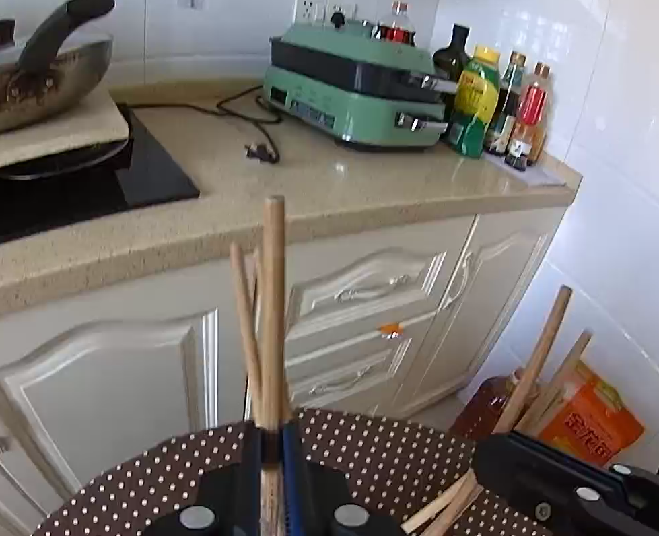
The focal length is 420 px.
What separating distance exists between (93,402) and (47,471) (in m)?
0.178

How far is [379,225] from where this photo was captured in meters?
0.546

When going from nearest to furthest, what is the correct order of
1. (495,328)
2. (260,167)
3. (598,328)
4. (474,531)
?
(474,531) → (260,167) → (598,328) → (495,328)

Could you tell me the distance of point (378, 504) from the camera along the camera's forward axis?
11.71 inches

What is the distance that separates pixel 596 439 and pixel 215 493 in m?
1.112

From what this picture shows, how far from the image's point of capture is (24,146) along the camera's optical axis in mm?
349

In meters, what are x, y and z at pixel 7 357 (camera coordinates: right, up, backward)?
(-0.338, -0.085, -0.332)

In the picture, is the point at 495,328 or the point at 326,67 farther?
the point at 495,328

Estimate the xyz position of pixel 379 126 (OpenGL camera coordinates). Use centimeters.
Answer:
(8.6, 22.9, -64.1)

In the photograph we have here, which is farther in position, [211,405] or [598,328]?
[598,328]

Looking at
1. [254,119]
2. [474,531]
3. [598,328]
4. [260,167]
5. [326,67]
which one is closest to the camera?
[474,531]

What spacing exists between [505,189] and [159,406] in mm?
694

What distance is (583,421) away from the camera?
868 millimetres

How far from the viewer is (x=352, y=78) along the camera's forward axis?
60.8cm

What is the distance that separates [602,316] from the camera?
2.852 feet

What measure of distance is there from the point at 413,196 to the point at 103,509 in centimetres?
52.8

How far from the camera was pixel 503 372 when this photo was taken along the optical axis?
3.778ft

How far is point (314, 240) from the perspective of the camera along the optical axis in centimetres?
50.2

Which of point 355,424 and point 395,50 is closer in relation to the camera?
point 355,424

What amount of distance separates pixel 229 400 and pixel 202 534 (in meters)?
0.573

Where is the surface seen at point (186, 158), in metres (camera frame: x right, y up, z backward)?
(-0.193, 0.158, -0.542)

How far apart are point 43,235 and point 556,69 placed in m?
1.089

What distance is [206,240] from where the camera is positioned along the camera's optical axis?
0.403 metres
